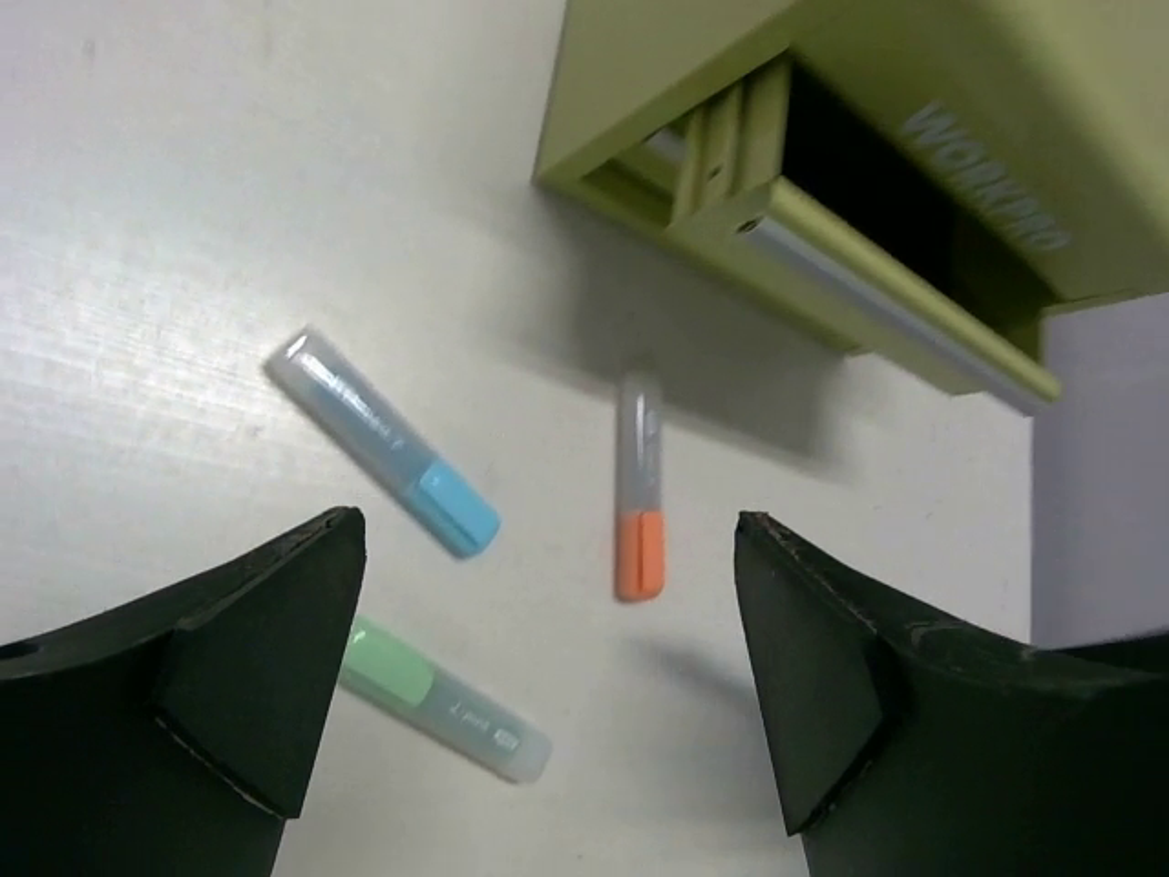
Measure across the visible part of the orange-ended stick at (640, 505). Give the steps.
True size ≈ 11.9 cm
Endpoints: (640, 371), (640, 600)
Size in pixels = 600 − 371 = 229 px
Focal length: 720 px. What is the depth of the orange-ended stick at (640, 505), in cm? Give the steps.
Distance = focal length × true size ÷ size in pixels = 720 × 11.9 ÷ 229 = 37.4 cm
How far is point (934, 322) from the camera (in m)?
0.311
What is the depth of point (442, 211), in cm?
32.8
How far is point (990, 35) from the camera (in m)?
0.237
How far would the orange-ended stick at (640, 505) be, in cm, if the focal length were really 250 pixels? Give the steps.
Distance = focal length × true size ÷ size in pixels = 250 × 11.9 ÷ 229 = 13.0 cm
